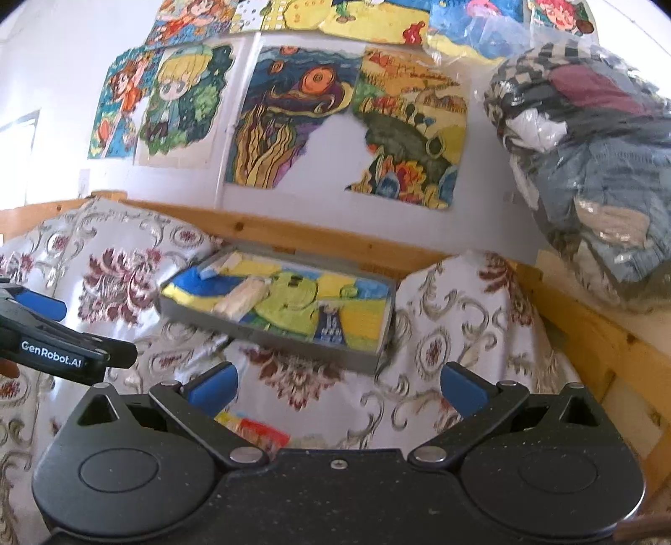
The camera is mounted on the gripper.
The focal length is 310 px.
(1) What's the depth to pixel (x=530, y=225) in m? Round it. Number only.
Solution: 0.63
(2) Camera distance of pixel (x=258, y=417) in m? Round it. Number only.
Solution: 0.34
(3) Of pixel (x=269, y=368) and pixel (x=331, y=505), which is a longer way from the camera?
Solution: pixel (x=269, y=368)
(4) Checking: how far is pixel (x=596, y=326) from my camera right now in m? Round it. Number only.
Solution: 0.35
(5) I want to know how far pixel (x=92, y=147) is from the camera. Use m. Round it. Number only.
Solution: 0.68
